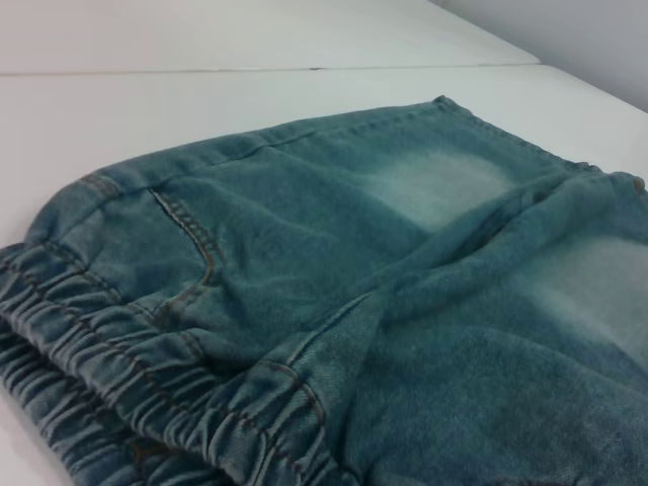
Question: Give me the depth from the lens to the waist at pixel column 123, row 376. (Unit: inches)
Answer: Approximately 9 in.

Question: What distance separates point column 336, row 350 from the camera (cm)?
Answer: Approximately 26 cm.

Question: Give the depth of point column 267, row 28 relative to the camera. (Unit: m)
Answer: Approximately 0.67 m.

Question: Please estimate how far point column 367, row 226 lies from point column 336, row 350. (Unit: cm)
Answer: Approximately 13 cm.

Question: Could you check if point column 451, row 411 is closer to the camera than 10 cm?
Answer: No.

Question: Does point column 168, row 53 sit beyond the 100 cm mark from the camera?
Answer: No.

